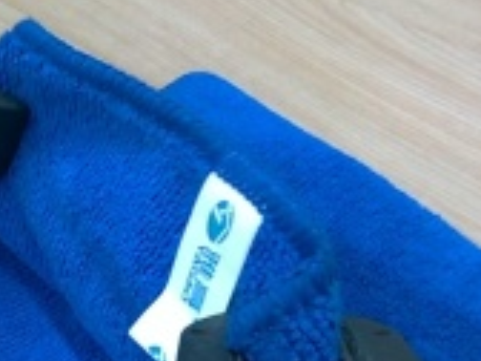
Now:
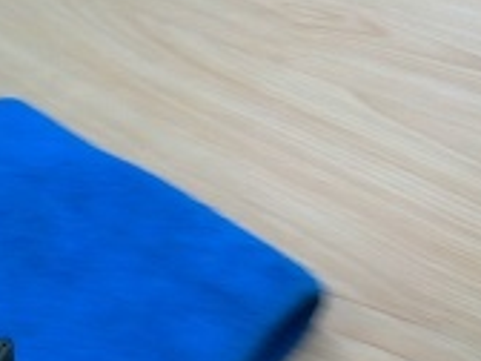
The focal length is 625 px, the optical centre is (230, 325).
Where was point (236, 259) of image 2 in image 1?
[471, 287]
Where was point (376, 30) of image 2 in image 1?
out of view
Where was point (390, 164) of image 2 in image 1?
out of view
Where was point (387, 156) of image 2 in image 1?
out of view
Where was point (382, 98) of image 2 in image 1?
out of view
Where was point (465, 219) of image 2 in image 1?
out of view
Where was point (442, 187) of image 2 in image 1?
out of view
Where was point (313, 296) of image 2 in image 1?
out of view
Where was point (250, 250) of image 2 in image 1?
out of view
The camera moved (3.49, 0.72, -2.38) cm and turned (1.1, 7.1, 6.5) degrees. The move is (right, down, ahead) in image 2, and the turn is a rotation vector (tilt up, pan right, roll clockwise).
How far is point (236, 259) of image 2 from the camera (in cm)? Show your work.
Same point in image 1: (471, 287)
Lens distortion: small
Corrected for the turn = (471, 287) rotated by (-1.1, -7.1, -6.5) degrees = (381, 279)
Parallax in x = 381 - 236 = 145 px
Pixels from centre = 381 - 230 = 151 px
Depth = (focal length * move right - pixels from centre * move ahead) / parallax = (625 * 3.49 - 151 * (-2.38)) / 145 = (2181.25 - (-359.38)) / 145 = 2540.63 / 145 = 17.5 cm
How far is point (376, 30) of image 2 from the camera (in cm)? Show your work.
Same point in image 1: out of view, so can't triangulate
Depth by eye ≈ 29.7 cm
